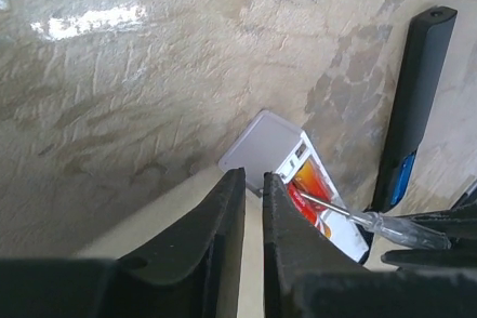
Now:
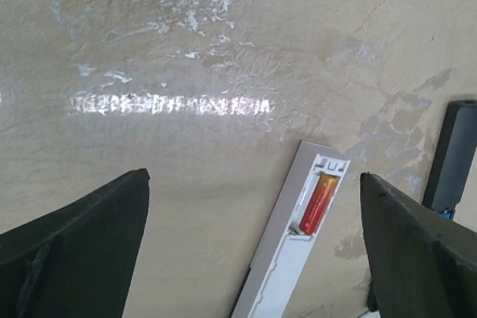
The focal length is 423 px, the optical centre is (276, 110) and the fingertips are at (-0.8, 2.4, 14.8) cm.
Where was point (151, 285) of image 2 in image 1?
out of view
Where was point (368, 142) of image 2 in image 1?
[319, 114]
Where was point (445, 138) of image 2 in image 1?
[409, 70]
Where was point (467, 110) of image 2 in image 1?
[437, 28]
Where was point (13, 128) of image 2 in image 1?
out of view
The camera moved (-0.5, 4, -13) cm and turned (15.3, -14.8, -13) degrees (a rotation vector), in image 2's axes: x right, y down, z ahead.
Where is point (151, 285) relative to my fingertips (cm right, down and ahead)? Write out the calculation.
In image 1: out of view, so can't triangulate
Depth ≈ 26.7 cm
Right of the camera = (x - centre x) * depth / focal length = (151 - 276) * 26.7 / 423 = -7.9 cm
Down from the camera = (y - centre y) * depth / focal length = (285 - 110) * 26.7 / 423 = 11.0 cm
Offset = (right, down, depth) - fingertips = (-7.9, 11.0, 26.7) - (-0.8, 2.4, 14.8) = (-7.1, 8.6, 11.9) cm
Between the fingers? no
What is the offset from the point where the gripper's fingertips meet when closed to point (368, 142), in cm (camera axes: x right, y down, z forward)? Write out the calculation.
In image 1: (319, 114)
Lens distortion: small
Corrected for the turn = (319, 114) rotated by (-15.3, 14.8, 13) degrees = (423, 258)
Shift in y = 258 - 142 = 116 px
Pixels from centre = 258 - 110 = 148 px
Depth = (focal length * move down - pixels from centre * move ahead) / shift = (423 * 4 - 148 * (-13)) / 116 = (1692 - (-1924)) / 116 = 3616 / 116 = 31.2 cm
Right of the camera = (x - centre x) * depth / focal length = (368 - 276) * 31.2 / 423 = 6.8 cm
Down from the camera = (y - centre y) * depth / focal length = (142 - 110) * 31.2 / 423 = 2.4 cm
Offset = (right, down, depth) - fingertips = (6.8, 2.4, 31.2) - (-0.8, 2.4, 14.8) = (7.6, 0.0, 16.4) cm
Between the fingers? no
